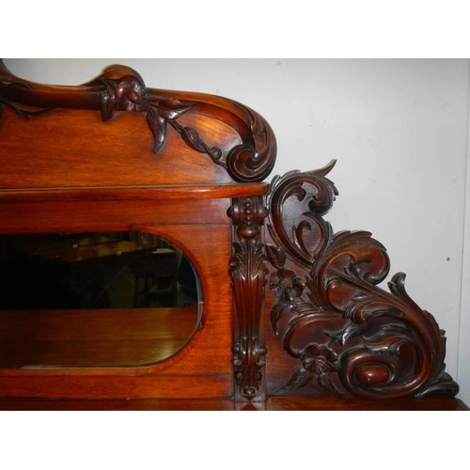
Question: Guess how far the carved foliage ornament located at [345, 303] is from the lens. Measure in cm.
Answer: 118.6 cm.

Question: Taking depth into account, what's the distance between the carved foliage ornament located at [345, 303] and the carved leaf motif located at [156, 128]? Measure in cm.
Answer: 46.2 cm.

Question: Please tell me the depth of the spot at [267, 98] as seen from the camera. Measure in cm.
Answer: 119.8 cm.

